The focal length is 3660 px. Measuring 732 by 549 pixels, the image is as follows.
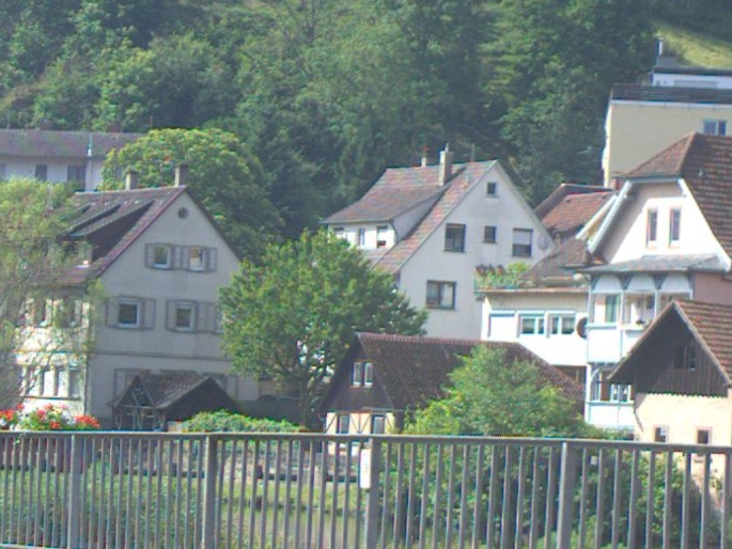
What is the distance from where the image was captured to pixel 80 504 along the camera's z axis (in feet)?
82.6

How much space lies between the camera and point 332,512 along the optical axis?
21.8 m

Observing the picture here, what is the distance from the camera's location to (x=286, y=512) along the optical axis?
22.3 m

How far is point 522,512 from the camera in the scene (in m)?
19.8

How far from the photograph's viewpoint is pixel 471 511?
20.1 meters
